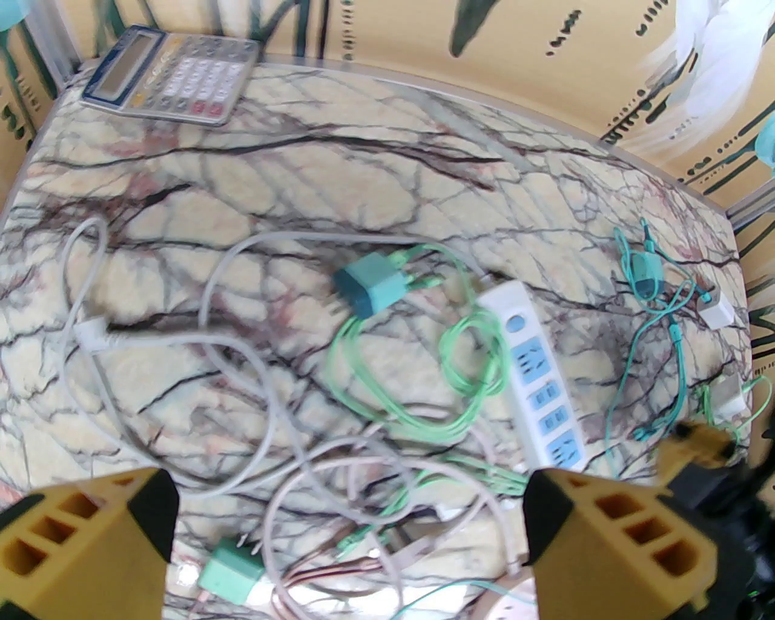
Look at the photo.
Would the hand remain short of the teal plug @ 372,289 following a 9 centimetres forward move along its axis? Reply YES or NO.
YES.
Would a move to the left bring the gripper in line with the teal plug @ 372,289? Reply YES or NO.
NO.
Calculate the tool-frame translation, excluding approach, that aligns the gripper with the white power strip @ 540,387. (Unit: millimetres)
It's 170 millimetres right and 123 millimetres down in the gripper's frame.
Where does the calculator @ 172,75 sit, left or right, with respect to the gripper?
The calculator @ 172,75? left.
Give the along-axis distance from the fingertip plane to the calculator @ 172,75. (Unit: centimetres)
I'd say 37 centimetres.
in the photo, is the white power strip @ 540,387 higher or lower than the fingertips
The white power strip @ 540,387 is higher in the photo.
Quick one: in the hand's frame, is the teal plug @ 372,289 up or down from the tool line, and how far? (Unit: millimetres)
The gripper's vertical error to the teal plug @ 372,289, expressed in its own frame, is 48 millimetres down.
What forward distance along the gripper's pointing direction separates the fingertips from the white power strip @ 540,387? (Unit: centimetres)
Around 17 centimetres to go.
